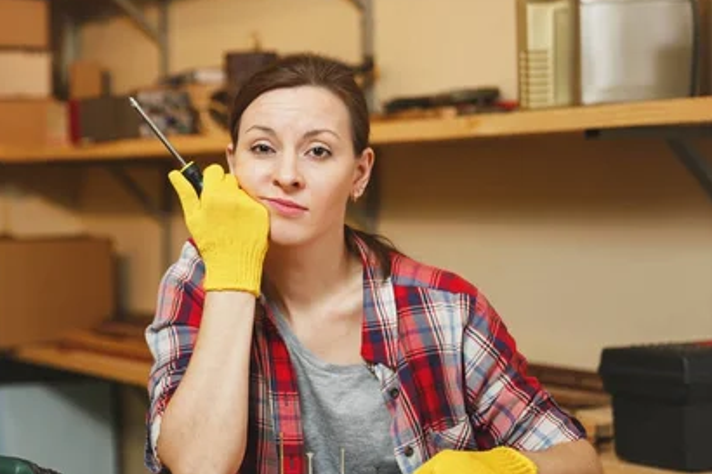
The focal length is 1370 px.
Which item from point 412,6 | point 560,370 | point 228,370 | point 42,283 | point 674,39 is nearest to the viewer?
point 228,370

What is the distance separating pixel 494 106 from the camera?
8.91 feet

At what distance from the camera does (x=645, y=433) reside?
2.22 m

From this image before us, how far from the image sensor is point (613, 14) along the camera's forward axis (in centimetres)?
235

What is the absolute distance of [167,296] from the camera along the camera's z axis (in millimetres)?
1920

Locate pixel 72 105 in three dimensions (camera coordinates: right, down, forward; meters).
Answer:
(-0.86, -0.40, 4.15)

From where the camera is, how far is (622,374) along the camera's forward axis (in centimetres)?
223

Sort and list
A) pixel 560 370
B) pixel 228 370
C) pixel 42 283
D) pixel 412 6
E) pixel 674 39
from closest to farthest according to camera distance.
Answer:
1. pixel 228 370
2. pixel 674 39
3. pixel 560 370
4. pixel 412 6
5. pixel 42 283

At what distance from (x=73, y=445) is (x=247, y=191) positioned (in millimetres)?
2724

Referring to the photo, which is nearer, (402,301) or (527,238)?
(402,301)

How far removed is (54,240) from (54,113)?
0.42m

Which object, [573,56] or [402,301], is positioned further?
[573,56]

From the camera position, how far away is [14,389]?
4.19 metres

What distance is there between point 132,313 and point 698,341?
249 cm

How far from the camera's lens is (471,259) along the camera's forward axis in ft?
10.6

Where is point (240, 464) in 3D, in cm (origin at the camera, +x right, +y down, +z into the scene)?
(-15, 30, 183)

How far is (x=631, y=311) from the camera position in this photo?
282 cm

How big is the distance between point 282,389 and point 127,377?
5.31 ft

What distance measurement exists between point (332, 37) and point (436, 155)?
519mm

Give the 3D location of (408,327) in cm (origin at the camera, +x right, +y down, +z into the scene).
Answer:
(7, 13, 195)

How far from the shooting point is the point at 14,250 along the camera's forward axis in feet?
13.2

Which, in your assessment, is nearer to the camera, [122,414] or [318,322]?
[318,322]

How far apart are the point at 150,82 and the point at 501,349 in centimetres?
271
